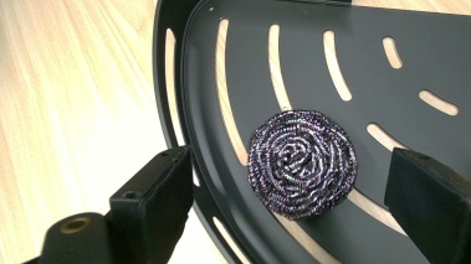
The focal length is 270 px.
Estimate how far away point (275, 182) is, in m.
0.133
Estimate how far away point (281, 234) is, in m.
0.165
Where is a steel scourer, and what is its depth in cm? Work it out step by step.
Pixel: (302, 162)
Edges: (301, 110), (301, 218)
Apparent span = 218 - 110 = 108 px
Physical span ~ 5.6 cm
Distance from the camera = focal length * physical span / apparent span = 270 * 5.6 / 108 = 14.0 cm
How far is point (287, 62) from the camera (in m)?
0.194
